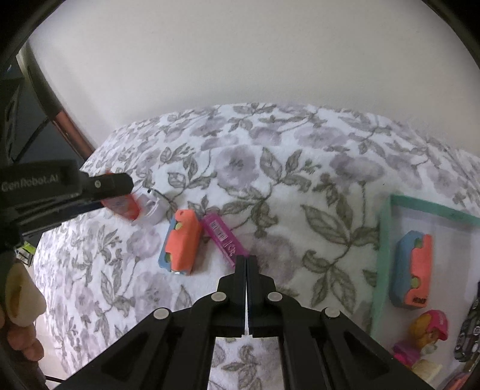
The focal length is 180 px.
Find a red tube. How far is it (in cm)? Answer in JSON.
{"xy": [123, 207], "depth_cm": 14.1}
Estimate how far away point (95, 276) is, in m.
0.211
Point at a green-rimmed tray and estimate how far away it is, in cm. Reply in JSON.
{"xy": [382, 240], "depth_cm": 13.3}
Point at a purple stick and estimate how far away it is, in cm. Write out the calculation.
Position in the image: (223, 237)
Opposite edges: (215, 244), (231, 231)
Apparent size = √((231 - 215)² + (244 - 231)²) = 21 px
Real size ≈ 2.0 cm
Distance from the camera = focal length × real size / apparent size = 180 × 2.0 / 21 = 17.1 cm
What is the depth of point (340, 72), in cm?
22.7
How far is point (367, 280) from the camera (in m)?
0.131
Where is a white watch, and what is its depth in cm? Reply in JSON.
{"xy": [153, 210], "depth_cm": 21.9}
